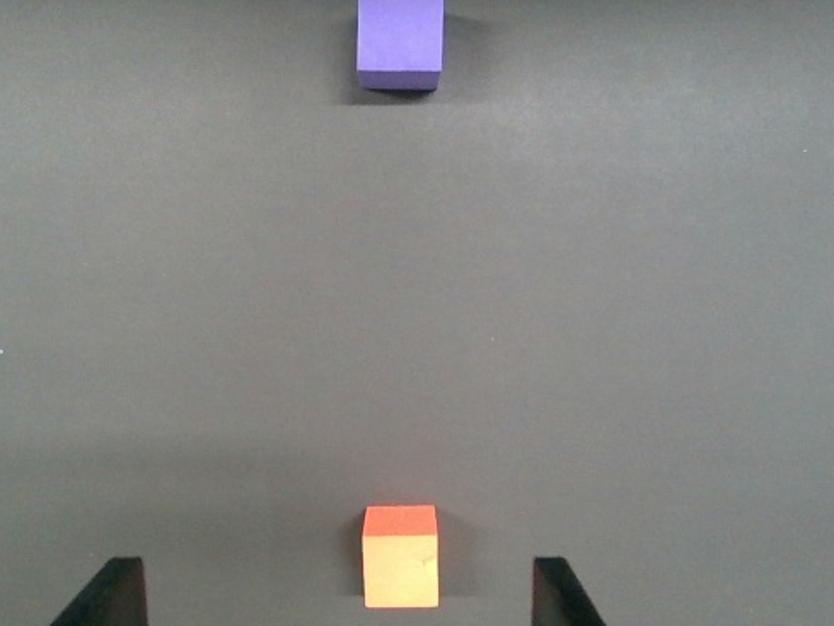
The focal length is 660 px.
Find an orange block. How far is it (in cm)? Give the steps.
Position in the image: (401, 533)
Edge pixels: (399, 505), (401, 606)
Size in the image = √((401 − 399)² + (606 − 505)²) = 101 px
Actual size ≈ 8.1 cm
Distance = focal length × actual size ÷ size in the image = 660 × 8.1 ÷ 101 = 52.9 cm
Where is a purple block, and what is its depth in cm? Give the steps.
Position in the image: (401, 16)
Edge pixels: (359, 36), (442, 36)
Size in the image = 442 − 359 = 83 px
Actual size ≈ 5.9 cm
Distance = focal length × actual size ÷ size in the image = 660 × 5.9 ÷ 83 = 46.9 cm
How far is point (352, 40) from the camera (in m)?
0.522
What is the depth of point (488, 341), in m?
0.553
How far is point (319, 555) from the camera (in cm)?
59.2
